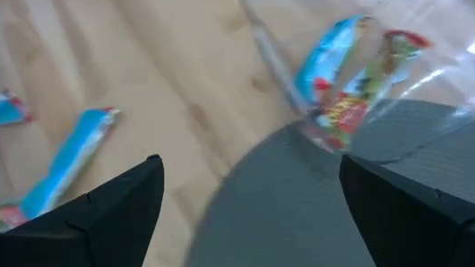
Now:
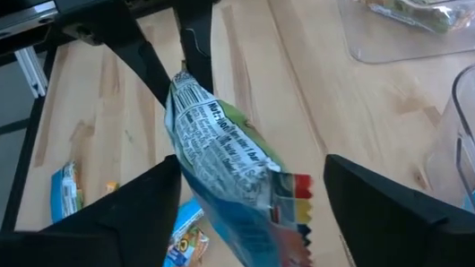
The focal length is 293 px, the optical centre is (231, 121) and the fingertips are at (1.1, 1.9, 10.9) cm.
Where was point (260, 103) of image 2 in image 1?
[102, 59]
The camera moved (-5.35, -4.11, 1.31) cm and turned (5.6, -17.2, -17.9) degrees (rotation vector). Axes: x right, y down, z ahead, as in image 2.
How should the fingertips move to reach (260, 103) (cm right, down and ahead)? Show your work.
In image 1: (102, 59)
Lens distortion: small
Corrected for the turn = (102, 59) rotated by (-5.6, 17.2, 17.9) degrees = (216, 71)
Disparity in x = 216 − 260 = -44 px
Pixels from centre = 216 − 231 = -15 px
Depth = (focal length × move right − pixels from centre × move ahead) ÷ disparity = (293 × (-5.35) − (-15) × 1.31) ÷ (-44) = (-1567.55 − (-19.65)) ÷ (-44) = -1547.9 ÷ (-44) = 35.2 cm
Right of the camera = (x − centre x) × depth ÷ focal length = (260 − 231) × 35.2 ÷ 293 = 3.5 cm
Down from the camera = (y − centre y) × depth ÷ focal length = (103 − 121) × 35.2 ÷ 293 = -2.2 cm
Offset = (right, down, depth) − fingertips = (3.5, -2.2, 35.2) − (1.1, 1.9, 10.9) = (2.4, -4.1, 24.3) cm
Would closing now pinch that exact spot? no
